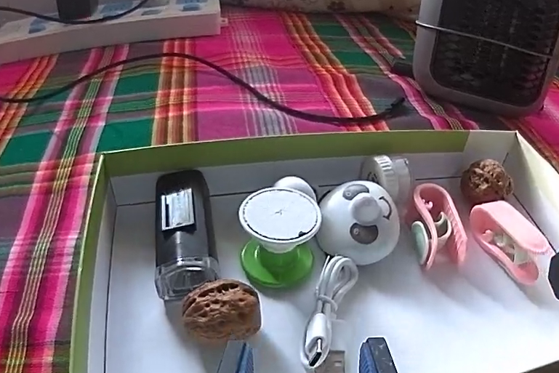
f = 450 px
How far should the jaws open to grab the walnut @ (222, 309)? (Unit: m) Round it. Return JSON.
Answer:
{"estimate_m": 0.03}
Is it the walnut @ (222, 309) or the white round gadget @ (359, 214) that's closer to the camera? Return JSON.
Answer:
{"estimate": "walnut"}
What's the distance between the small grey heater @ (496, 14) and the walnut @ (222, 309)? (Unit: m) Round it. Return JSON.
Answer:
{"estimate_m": 0.28}
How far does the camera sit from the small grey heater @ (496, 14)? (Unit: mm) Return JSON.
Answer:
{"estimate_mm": 280}
